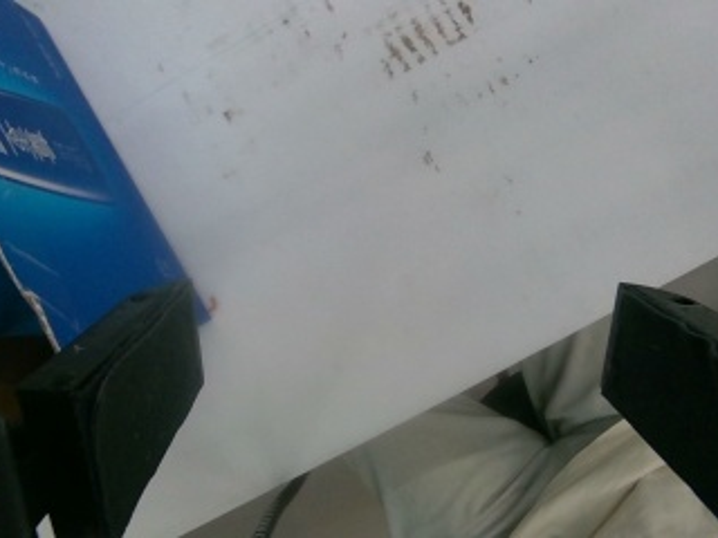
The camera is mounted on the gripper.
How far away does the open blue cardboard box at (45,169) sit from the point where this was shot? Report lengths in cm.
24.6 centimeters.
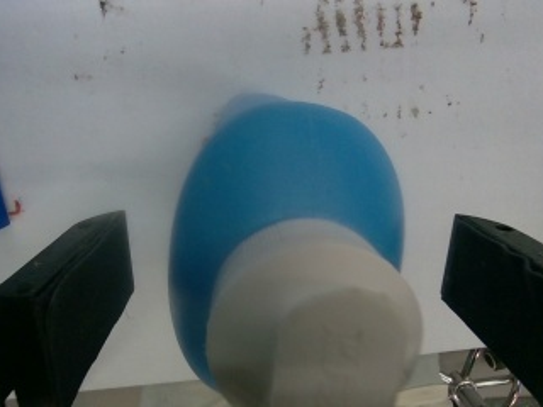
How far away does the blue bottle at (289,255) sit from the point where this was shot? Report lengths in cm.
5.1 centimeters.
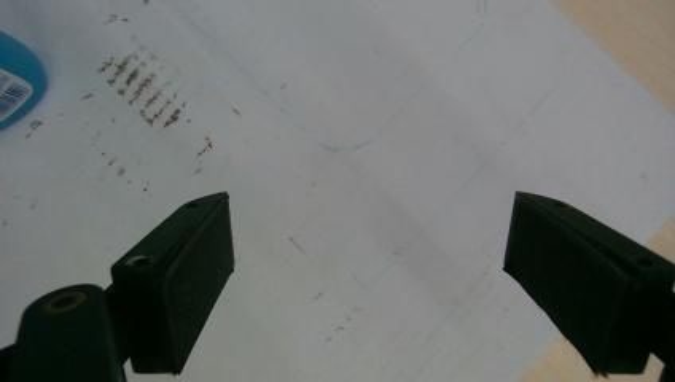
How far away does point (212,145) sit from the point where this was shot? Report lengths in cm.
25.6 centimeters.
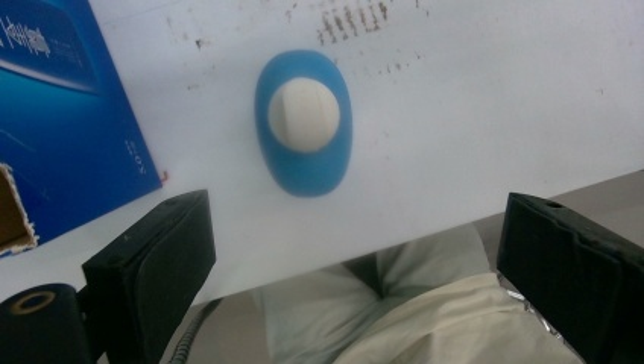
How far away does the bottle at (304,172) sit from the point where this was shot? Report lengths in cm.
17.5 centimeters.
